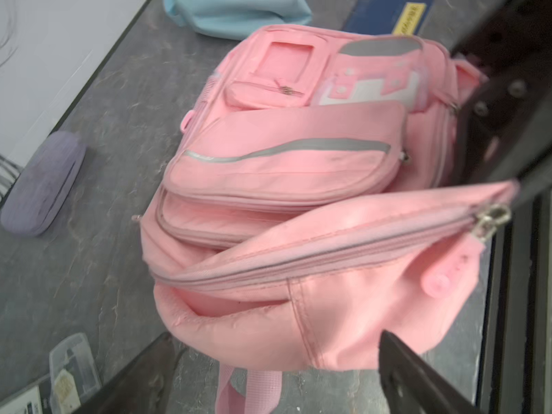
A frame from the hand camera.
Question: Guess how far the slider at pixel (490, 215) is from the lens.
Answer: 10.1 centimetres

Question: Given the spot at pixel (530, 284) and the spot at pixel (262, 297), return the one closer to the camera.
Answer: The spot at pixel (262, 297)

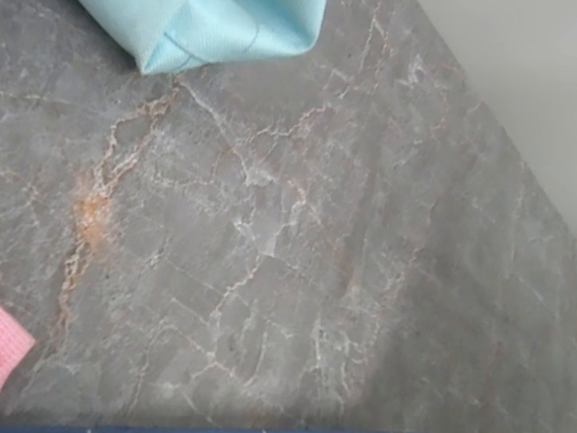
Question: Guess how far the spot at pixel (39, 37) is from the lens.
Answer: 13.6 centimetres

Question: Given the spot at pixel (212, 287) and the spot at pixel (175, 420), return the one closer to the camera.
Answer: The spot at pixel (175, 420)

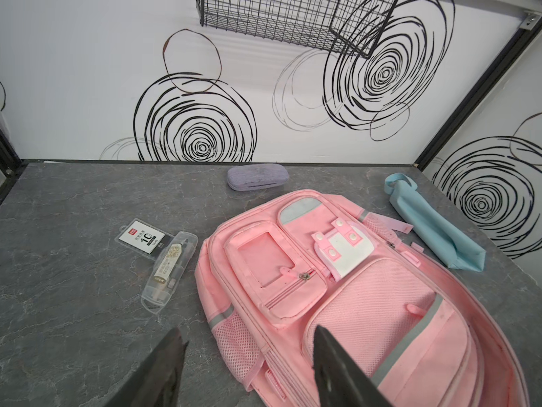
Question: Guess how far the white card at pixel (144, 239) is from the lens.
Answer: 39.6 centimetres

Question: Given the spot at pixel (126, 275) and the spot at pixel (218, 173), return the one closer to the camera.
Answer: The spot at pixel (126, 275)

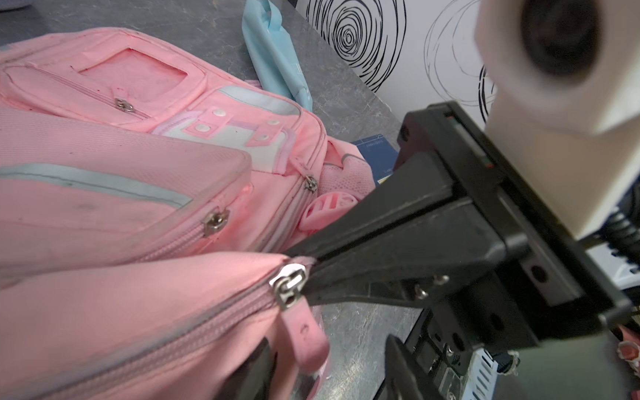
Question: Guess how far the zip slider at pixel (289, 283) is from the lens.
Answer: 8.7 centimetres

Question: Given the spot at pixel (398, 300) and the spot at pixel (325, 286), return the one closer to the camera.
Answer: The spot at pixel (325, 286)

